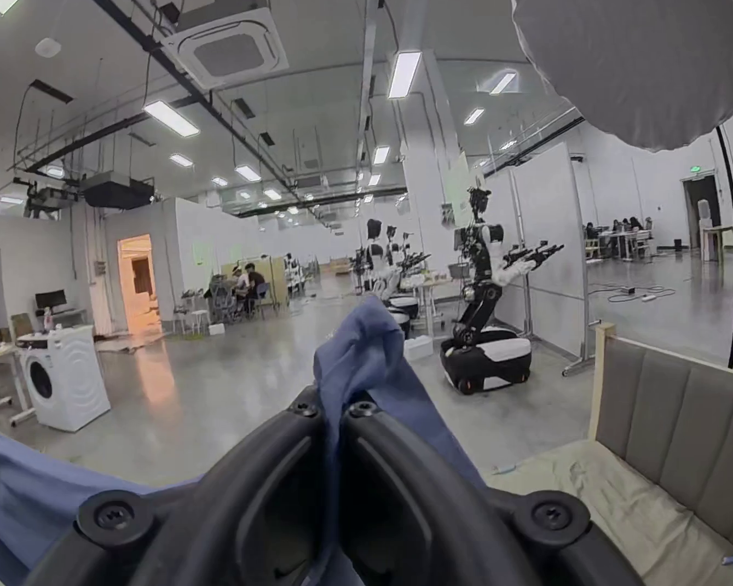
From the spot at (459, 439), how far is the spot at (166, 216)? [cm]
Approximately 733.1 centimeters

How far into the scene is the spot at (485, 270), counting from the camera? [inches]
Approximately 90.9 inches

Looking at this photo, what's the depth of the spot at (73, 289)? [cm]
Approximately 538.8 centimeters

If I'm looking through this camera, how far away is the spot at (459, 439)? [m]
Approximately 1.766 meters

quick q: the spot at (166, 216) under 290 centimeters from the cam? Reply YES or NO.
NO

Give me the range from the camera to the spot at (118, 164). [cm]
Approximately 559.9 centimeters

